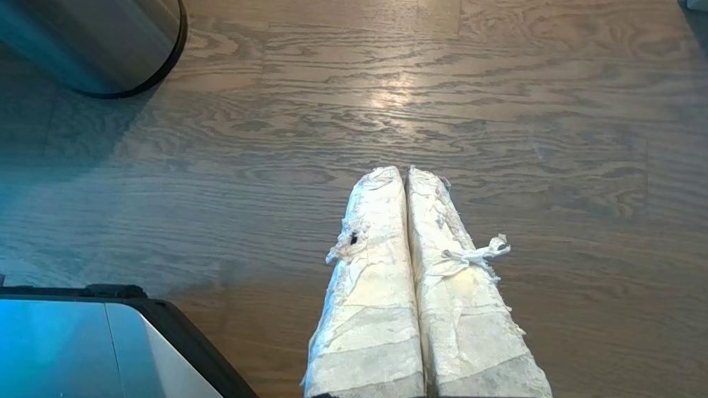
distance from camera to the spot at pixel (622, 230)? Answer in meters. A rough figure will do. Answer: 0.66
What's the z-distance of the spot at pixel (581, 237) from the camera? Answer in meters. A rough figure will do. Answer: 0.66
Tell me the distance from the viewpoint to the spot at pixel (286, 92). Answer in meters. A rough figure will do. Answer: 0.71
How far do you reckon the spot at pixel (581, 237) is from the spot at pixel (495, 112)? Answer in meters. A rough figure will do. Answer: 0.23
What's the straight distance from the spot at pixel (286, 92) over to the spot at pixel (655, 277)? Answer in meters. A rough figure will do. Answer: 0.62
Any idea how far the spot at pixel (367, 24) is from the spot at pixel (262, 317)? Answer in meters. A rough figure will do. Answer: 0.49
